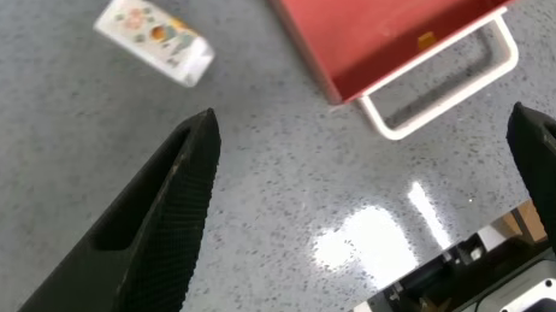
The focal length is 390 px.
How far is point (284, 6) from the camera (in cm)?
30.7
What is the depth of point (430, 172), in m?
0.375
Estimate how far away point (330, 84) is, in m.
0.307
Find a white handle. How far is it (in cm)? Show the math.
Position in the image: (481, 80)
Endpoints: (372, 121), (511, 34)
Span in pixels = √((511 - 372)² + (121 - 34)²) = 164 px
Physical span ≈ 15.1 cm
Distance = focal length × physical span / span in pixels = 390 × 15.1 / 164 = 35.9 cm
